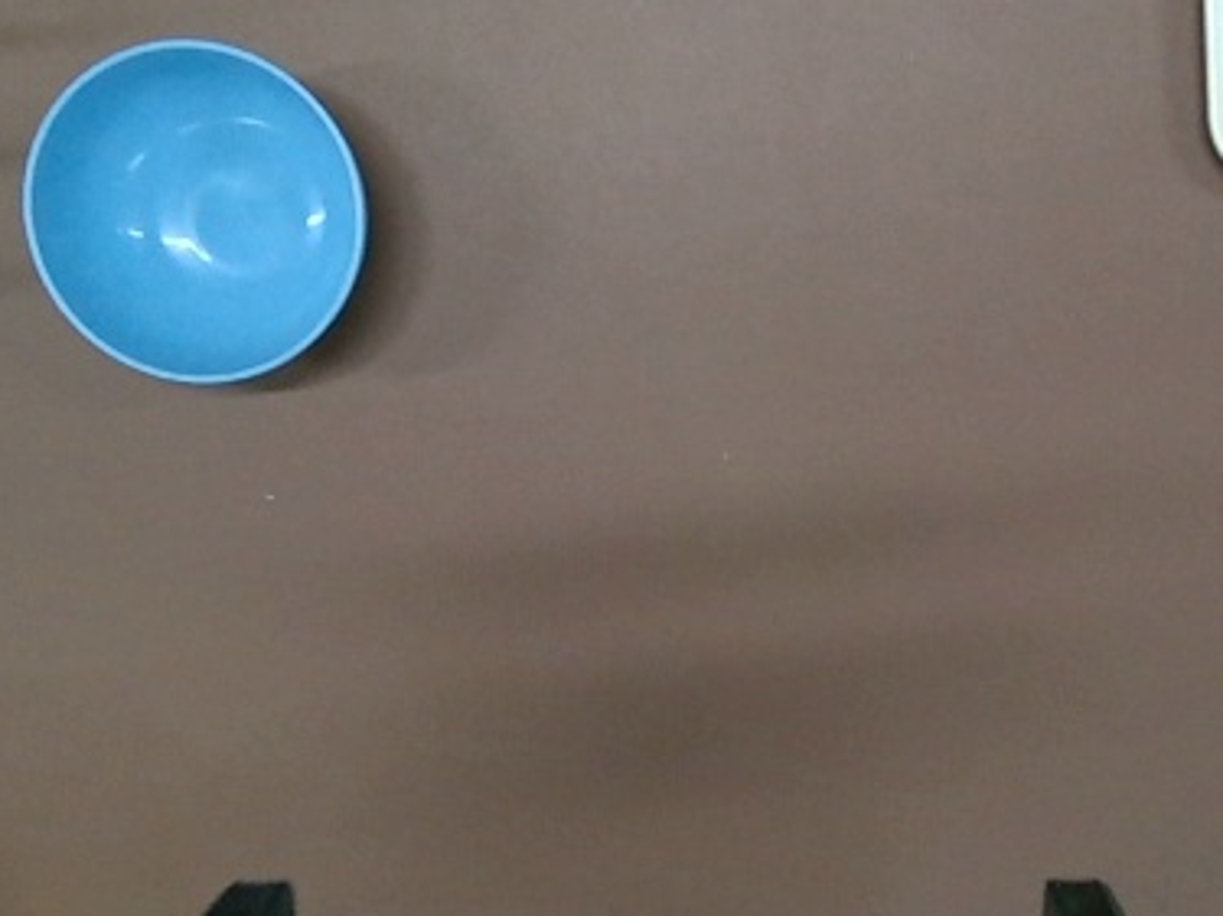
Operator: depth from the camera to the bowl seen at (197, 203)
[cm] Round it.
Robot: 53 cm
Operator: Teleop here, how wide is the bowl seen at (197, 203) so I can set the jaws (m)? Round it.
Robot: 0.13 m
